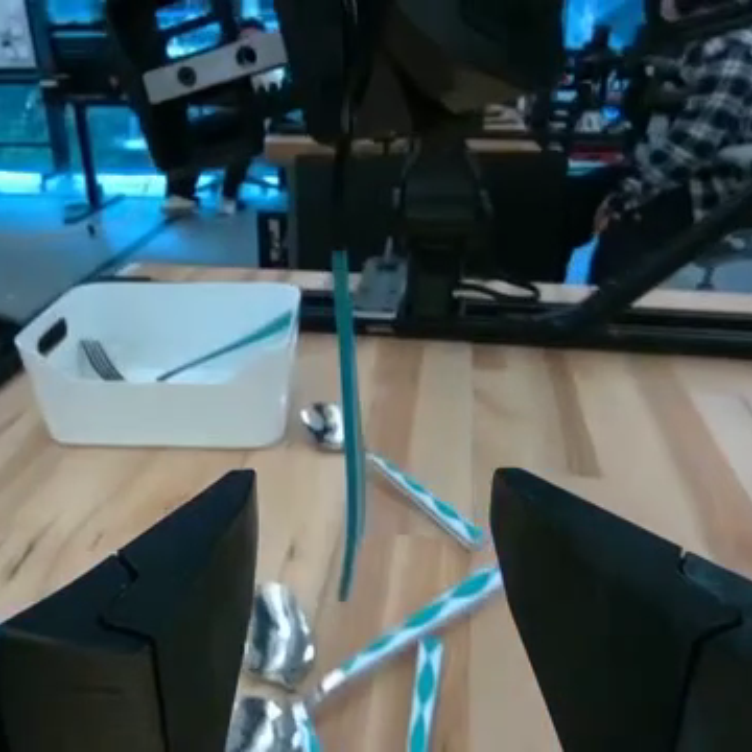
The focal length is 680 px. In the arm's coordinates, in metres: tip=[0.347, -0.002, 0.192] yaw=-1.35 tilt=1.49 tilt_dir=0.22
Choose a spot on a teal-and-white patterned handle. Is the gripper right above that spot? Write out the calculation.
Teal-and-white patterned handle: at (439, 510)
Where the gripper would land: below the picture
Offset right in the picture ≈ 0.067 m
Offset up in the picture ≈ 0.256 m
Picture right, in the arm's axes = (cos(yaw), sin(yaw)) = (cos(-1.35), sin(-1.35)) = (0.219, -0.976)
Picture up, in the arm's axes = (-sin(yaw), cos(yaw)) = (0.976, 0.219)
Move = offset right × picture right + offset up × picture up = 0.067 × (0.219, -0.976) + 0.256 × (0.976, 0.219) = (0.265, -0.009) m
New position = tip + move = (0.347, -0.002) + (0.265, -0.009) = (0.612, -0.011) m
Length of the move = √(0.265² + (-0.009)²) = 0.265 m
Lined up (within 0.02 m)? 0.265 ≥ 0.02, so no
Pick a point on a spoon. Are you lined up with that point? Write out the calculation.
Spoon: at (276, 656)
Where the gripper would land: below the picture
Offset right in the picture ≈ -0.027 m
Offset up in the picture ≈ 0.140 m
Picture right, in the arm's axes = (cos(yaw), sin(yaw)) = (cos(-1.35), sin(-1.35)) = (0.219, -0.976)
Picture up, in the arm's axes = (-sin(yaw), cos(yaw)) = (0.976, 0.219)
Move = offset right × picture right + offset up × picture up = -0.027 × (0.219, -0.976) + 0.140 × (0.976, 0.219) = (0.131, 0.057) m
New position = tip + move = (0.347, -0.002) + (0.131, 0.057) = (0.478, 0.055) m
Length of the move = √(0.131² + 0.057²) = 0.143 m
Lined up (within 0.02 m)? 0.143 ≥ 0.02, so no
